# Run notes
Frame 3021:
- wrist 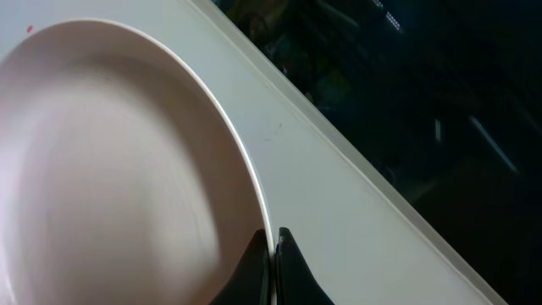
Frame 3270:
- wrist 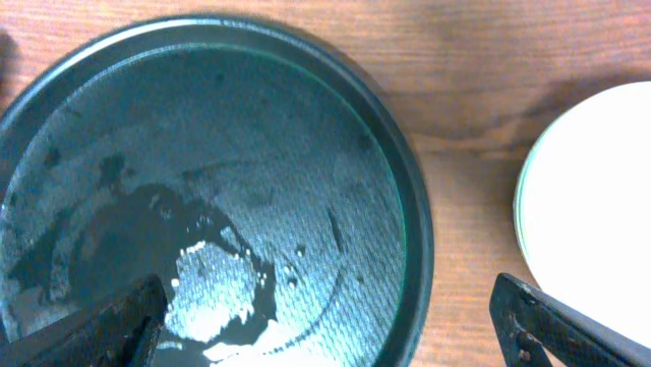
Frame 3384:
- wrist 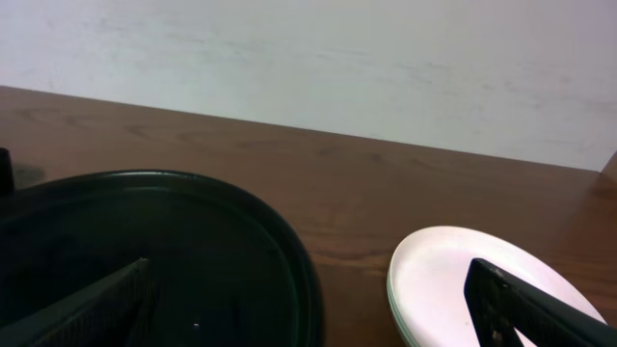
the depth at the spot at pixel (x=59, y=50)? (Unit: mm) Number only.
583
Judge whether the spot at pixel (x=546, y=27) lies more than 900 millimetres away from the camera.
no
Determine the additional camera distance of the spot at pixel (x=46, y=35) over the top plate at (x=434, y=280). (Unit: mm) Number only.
261
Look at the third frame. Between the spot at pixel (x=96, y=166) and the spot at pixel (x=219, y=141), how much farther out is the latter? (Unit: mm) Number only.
106
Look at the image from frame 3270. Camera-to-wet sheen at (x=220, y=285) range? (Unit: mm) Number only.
259
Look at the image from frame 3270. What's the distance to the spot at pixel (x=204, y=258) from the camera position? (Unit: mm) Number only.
262
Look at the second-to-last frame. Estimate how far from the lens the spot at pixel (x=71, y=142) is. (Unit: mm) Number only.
273
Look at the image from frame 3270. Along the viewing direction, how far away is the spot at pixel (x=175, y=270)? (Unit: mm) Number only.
261
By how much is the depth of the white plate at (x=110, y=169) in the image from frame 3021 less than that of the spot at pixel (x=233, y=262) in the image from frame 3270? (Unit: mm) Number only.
118
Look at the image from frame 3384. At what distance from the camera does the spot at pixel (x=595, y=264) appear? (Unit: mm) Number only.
378
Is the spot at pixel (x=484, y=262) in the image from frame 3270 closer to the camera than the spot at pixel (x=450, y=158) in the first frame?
yes
